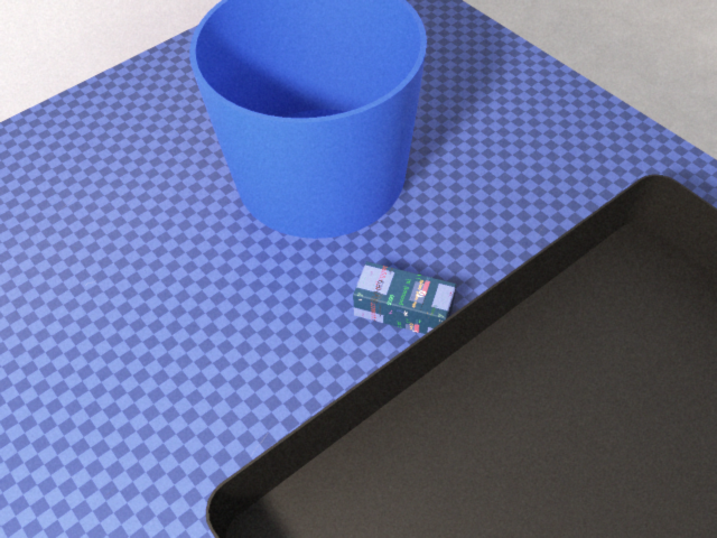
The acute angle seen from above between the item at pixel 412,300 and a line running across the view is 18°.
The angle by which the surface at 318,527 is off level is 0°.
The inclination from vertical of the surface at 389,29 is 4°.
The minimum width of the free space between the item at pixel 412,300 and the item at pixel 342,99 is 4.4 cm.
